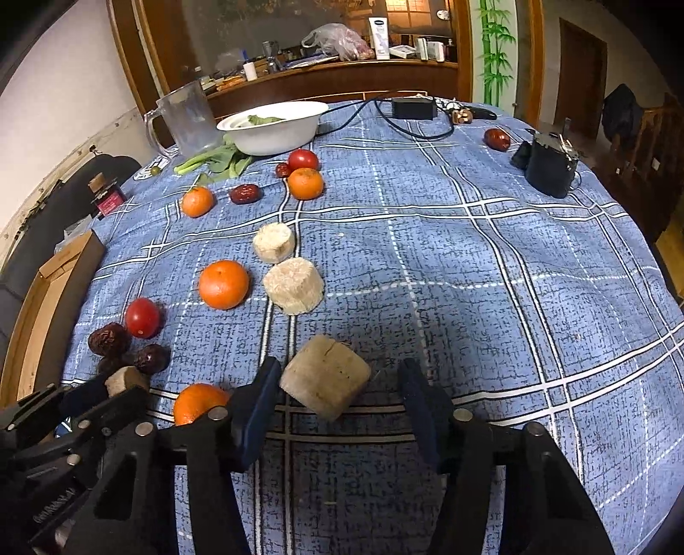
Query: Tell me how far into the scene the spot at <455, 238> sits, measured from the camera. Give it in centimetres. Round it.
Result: 17 cm
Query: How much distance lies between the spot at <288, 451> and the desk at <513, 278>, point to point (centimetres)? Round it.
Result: 17 cm
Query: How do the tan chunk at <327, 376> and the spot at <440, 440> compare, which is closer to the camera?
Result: the spot at <440, 440>
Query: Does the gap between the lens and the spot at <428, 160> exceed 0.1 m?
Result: yes
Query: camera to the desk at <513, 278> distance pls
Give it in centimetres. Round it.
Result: 14 cm
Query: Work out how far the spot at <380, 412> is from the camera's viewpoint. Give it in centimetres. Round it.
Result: 11 cm
